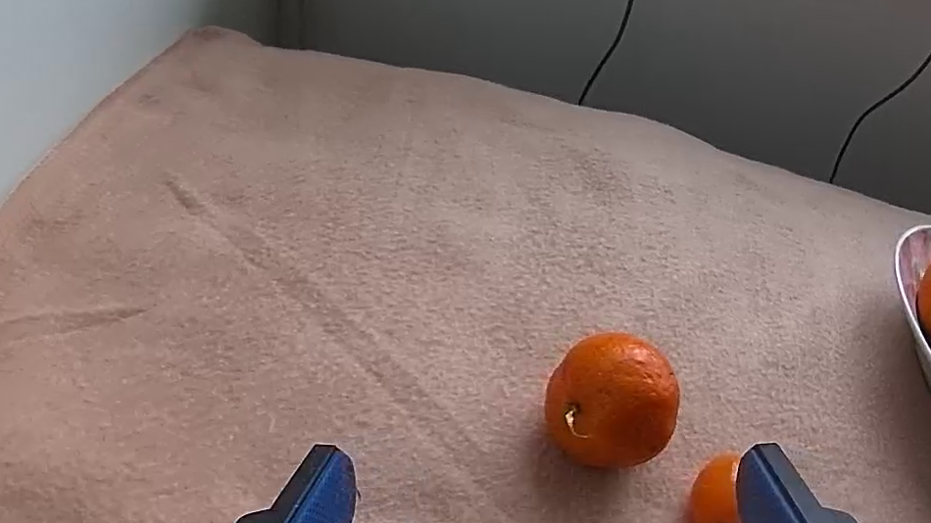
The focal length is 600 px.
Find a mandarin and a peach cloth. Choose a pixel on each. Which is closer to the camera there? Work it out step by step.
Mandarin: pixel (612, 400), depth: about 16.2 cm
Peach cloth: pixel (325, 267), depth: about 20.3 cm
Comparison: 16.2 < 20.3
Answer: mandarin
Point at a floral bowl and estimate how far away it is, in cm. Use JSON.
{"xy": [917, 267], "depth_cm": 27.4}
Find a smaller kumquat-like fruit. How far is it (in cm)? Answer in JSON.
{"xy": [715, 508], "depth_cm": 16.1}
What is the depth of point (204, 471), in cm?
14.1
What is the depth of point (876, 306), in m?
0.276
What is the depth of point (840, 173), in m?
0.508
